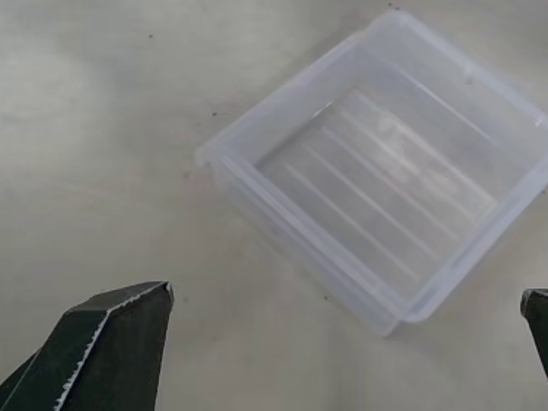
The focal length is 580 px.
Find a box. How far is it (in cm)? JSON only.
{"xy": [392, 166], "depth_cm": 24.7}
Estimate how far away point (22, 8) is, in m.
0.27
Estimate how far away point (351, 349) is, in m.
0.21
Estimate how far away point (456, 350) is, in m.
0.21
